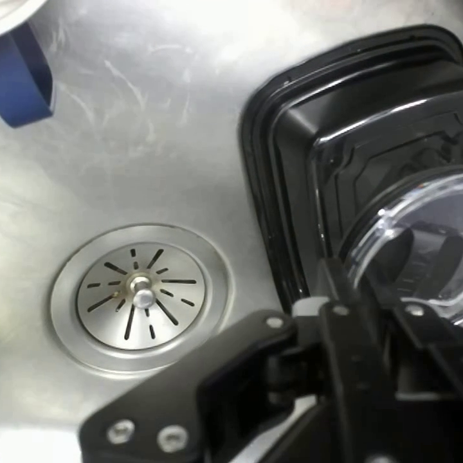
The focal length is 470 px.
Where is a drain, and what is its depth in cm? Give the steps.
Position in the image: (141, 285)
Opposite edges: (51, 317), (226, 279)
Apparent size = sqrt((226 - 51)^2 + (317 - 279)^2) = 179 px
Actual size: about 10.8 cm
Distance from the camera = focal length * actual size / apparent size = 470 * 10.8 / 179 = 28.4 cm
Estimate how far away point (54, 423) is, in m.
0.317
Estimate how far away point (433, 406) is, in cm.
9.4
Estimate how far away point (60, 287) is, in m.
0.275
